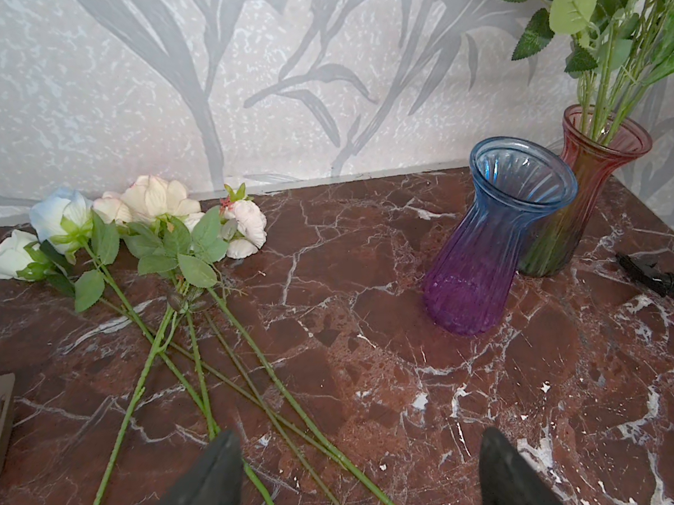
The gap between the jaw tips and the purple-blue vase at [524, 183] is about 36 cm.
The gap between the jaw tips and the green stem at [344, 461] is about 33 cm.
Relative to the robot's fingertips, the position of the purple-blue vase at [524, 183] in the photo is higher.
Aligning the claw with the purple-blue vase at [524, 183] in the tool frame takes 18 cm to the right and 4 cm down.
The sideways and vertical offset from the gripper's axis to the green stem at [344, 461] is 1 cm to the left and 27 cm down.
